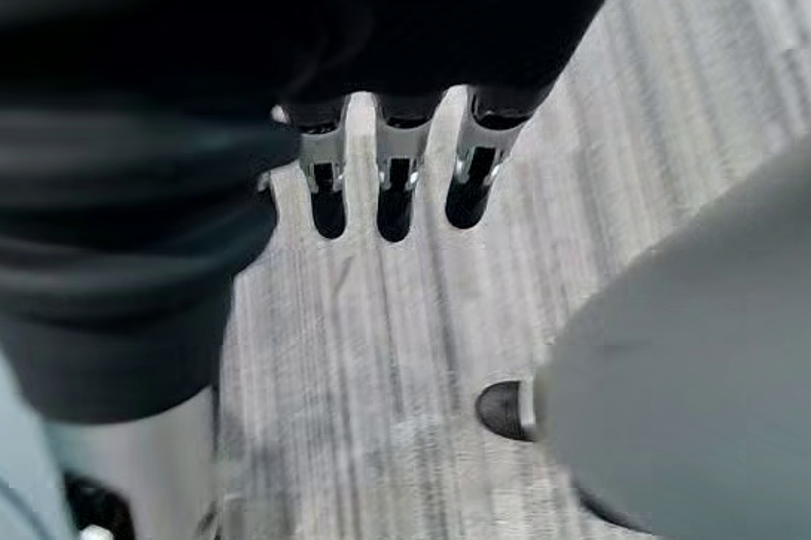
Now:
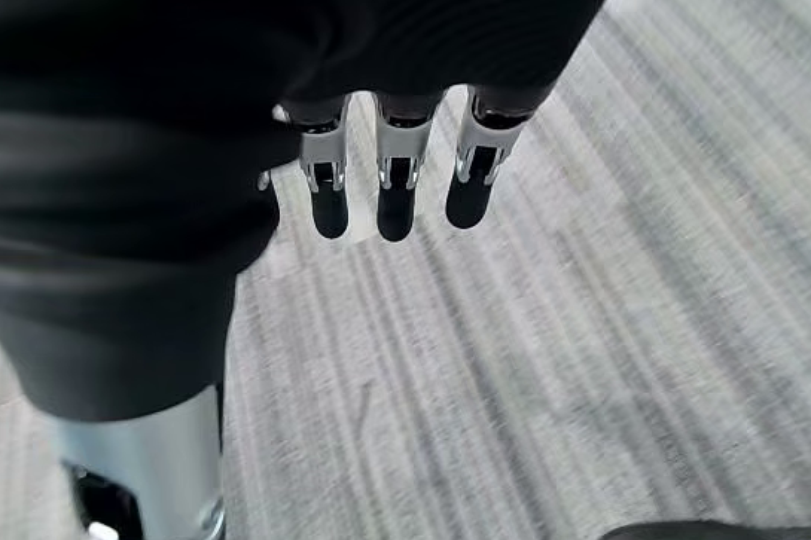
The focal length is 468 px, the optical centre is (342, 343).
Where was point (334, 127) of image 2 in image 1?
on the gripper
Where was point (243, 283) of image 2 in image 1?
hidden
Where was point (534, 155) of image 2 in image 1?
hidden
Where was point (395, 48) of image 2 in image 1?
on the gripper
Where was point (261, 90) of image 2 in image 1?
on the gripper
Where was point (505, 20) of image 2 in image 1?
on the gripper
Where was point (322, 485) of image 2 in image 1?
[301, 327]
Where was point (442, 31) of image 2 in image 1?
on the gripper
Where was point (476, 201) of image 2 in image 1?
on the gripper
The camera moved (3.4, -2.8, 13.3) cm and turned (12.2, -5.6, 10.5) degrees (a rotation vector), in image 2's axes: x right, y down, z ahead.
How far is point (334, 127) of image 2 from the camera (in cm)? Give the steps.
Match in image 1: it moves with the camera, so can't triangulate
Estimated depth ≈ 13.5 cm
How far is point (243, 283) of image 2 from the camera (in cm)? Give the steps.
Match in image 1: hidden, so can't triangulate
Estimated depth ≈ 55.7 cm
